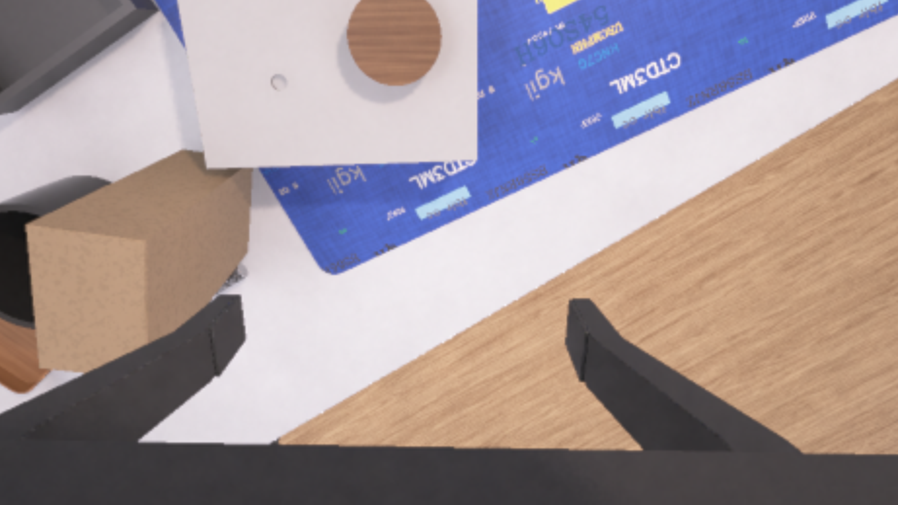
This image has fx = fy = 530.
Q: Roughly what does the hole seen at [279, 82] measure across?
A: Approximately 9 millimetres.
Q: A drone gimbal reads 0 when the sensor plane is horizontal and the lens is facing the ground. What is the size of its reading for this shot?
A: Approximately 23 degrees.
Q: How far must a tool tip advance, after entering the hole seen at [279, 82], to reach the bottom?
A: Approximately 5 millimetres.
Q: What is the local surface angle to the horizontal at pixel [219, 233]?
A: Approximately 90 degrees.
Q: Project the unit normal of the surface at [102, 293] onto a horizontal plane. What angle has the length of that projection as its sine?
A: Approximately 0 degrees.
